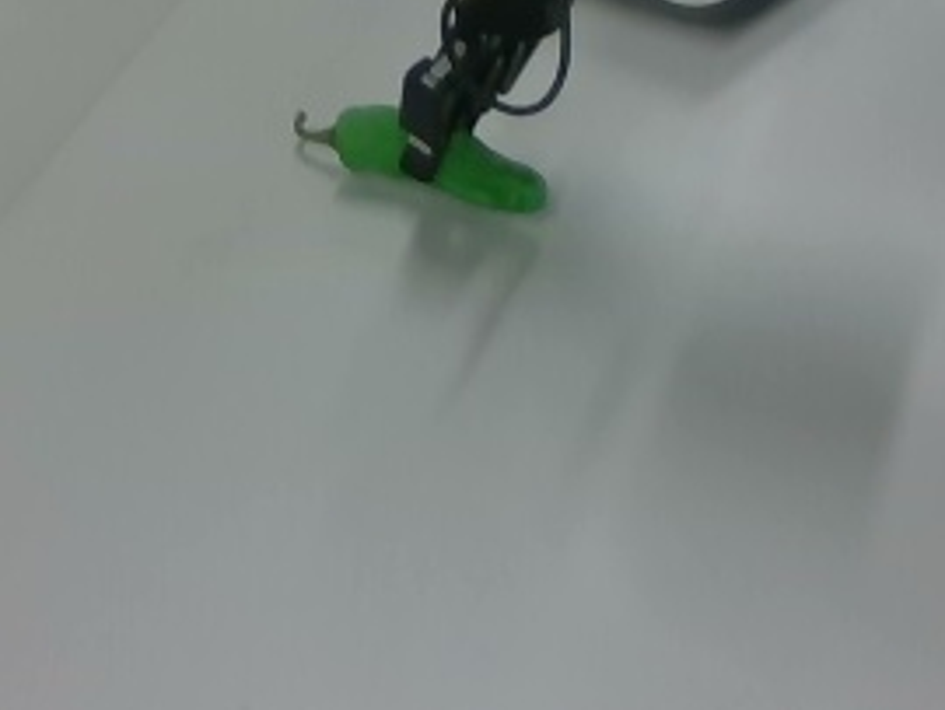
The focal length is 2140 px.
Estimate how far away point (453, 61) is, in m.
1.213
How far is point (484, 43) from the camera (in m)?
1.213
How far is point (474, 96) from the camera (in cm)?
124.4
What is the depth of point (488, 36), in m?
1.214
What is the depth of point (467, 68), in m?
1.220
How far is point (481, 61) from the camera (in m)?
1.228
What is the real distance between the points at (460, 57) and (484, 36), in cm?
1.8
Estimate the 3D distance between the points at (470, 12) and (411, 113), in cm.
7.7
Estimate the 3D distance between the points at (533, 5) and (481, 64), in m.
0.059
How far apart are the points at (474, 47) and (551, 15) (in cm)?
4.7
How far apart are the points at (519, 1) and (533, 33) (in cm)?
2.6
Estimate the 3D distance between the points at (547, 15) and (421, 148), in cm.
12.4
